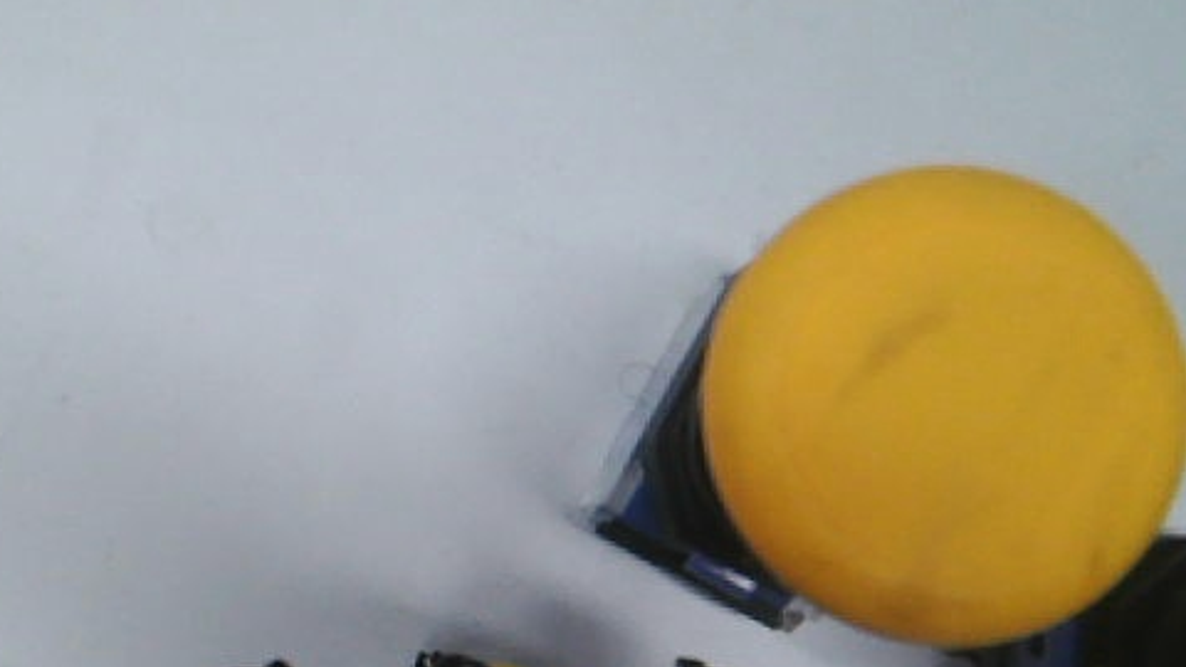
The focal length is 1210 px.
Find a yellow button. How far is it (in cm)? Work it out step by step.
Pixel: (947, 384)
Endpoints: (778, 237), (1119, 577)
Apparent size = √((1119 - 778)² + (577 - 237)²) = 482 px
Actual size ≈ 3.8 cm
Depth = focal length × actual size / apparent size = 1210 × 3.8 / 482 = 9.5 cm
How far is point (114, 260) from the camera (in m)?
0.170
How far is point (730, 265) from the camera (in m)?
0.174
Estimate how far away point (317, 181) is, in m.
0.172
